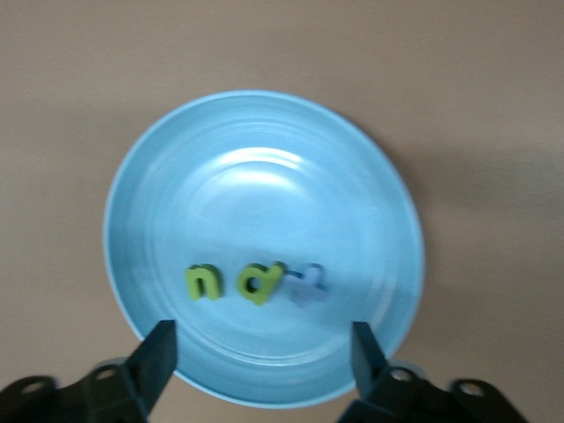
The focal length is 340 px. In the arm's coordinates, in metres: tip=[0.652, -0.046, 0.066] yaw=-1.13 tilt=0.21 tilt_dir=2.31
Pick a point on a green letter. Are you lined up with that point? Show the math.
Green letter: at (257, 281)
Spot straight below the gripper: (289, 294)
Gap right in the picture ≈ -0.021 m
Gap up in the picture ≈ 0.009 m
Picture right, in the arm's axes = (cos(yaw), sin(yaw)) = (cos(-1.13), sin(-1.13)) = (0.427, -0.904)
Picture up, in the arm's axes = (-sin(yaw), cos(yaw)) = (0.904, 0.427)
Move = gap right * picture right + gap up * picture up = -0.021 * (0.427, -0.904) + 0.009 * (0.904, 0.427) = (-0.001, 0.023) m
Target = tip + move = (0.652, -0.046) + (-0.001, 0.023) = (0.651, -0.023) m
Length of the move = sqrt((-0.001)^2 + 0.023^2) = 0.023 m
Lined up (within 0.02 m)? 0.023 >= 0.02, so no
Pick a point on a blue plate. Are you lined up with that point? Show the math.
Blue plate: at (243, 178)
Spot straight below the gripper: (289, 294)
Gap right in the picture ≈ -0.028 m
Gap up in the picture ≈ 0.077 m
Picture right, in the arm's axes = (cos(yaw), sin(yaw)) = (cos(-1.13), sin(-1.13)) = (0.427, -0.904)
Picture up, in the arm's axes = (-sin(yaw), cos(yaw)) = (0.904, 0.427)
Move = gap right * picture right + gap up * picture up = -0.028 * (0.427, -0.904) + 0.077 * (0.904, 0.427) = (0.058, 0.058) m
Target = tip + move = (0.652, -0.046) + (0.058, 0.058) = (0.710, 0.012) m
Length of the move = sqrt(0.058^2 + 0.058^2) = 0.082 m
Lined up (within 0.02 m)? 0.082 >= 0.02, so no
